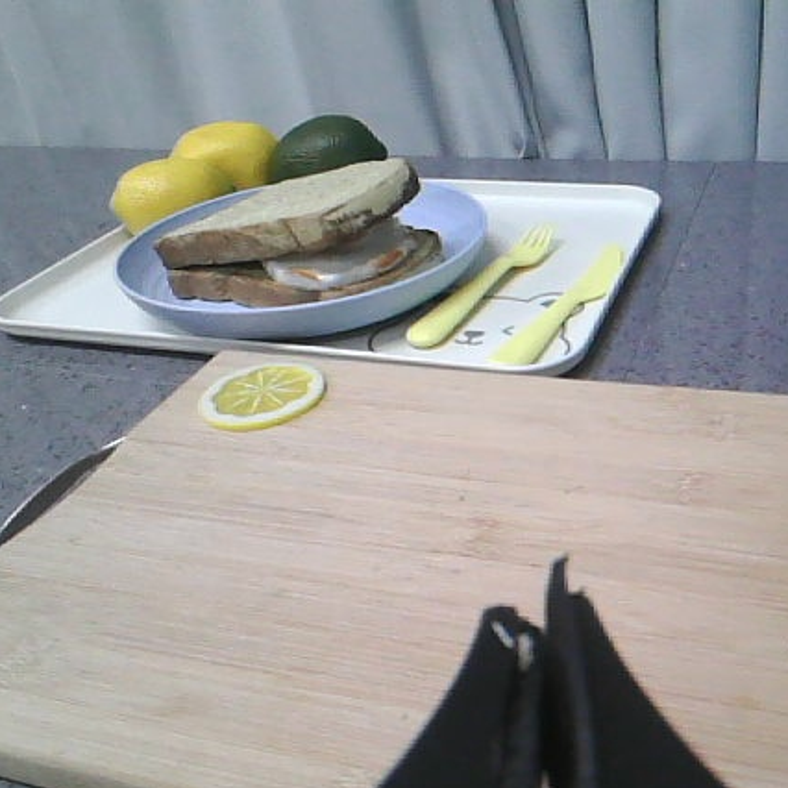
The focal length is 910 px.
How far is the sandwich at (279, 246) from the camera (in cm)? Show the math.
Real span: about 13.8 cm
Edge pixels: (168, 272), (397, 219)
Apparent span = sqrt((397 - 168)^2 + (272 - 219)^2) = 235 px
Depth = focal length * real span / apparent span = 910 * 13.8 / 235 = 53.4 cm
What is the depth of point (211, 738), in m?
0.275
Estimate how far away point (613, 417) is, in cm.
40.2
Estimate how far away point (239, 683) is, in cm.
29.2
